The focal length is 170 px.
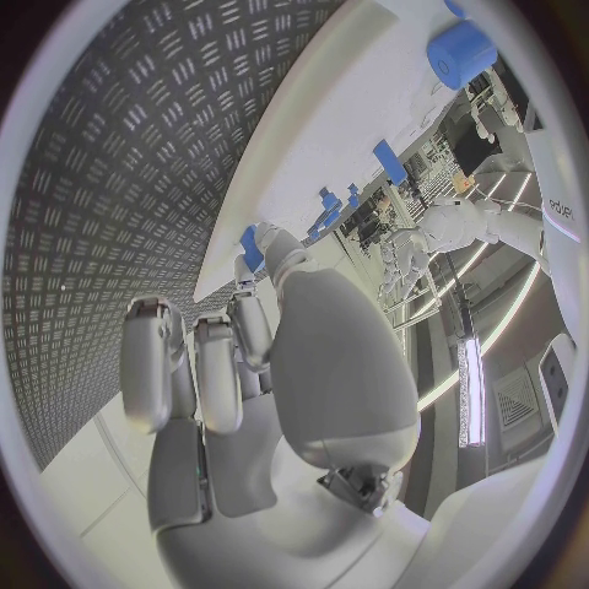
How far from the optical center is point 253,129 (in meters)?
0.06

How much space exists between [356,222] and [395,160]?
199.0 centimetres

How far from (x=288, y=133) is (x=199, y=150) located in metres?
0.04

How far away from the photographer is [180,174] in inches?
2.10

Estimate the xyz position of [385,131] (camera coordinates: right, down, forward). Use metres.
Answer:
(0.089, -0.121, 0.110)

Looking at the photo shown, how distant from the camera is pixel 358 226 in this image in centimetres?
187.7

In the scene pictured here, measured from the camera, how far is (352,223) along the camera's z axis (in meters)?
1.91

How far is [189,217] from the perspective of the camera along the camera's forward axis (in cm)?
7.8

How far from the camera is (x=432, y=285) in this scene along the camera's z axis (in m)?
1.12

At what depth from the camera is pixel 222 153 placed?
0.199 ft

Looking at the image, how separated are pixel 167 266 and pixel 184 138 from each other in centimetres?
7.4

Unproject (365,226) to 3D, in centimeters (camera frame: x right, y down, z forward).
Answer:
(91.7, -67.2, 184.5)

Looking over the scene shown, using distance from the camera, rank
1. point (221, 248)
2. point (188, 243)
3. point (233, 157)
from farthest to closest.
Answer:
point (221, 248) → point (188, 243) → point (233, 157)

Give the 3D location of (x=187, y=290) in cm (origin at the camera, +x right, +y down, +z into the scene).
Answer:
(-9.9, -0.4, 14.3)

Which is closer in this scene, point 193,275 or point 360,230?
point 193,275

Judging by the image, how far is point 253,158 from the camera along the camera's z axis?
70 mm

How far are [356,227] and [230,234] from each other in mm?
2080

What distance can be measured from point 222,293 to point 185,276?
0.434 ft

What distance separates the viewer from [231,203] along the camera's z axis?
8.6 centimetres

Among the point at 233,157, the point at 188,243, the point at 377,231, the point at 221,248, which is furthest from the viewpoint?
the point at 377,231

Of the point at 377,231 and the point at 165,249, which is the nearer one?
the point at 165,249

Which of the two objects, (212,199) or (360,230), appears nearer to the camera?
(212,199)

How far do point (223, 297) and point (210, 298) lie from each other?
0.05 meters
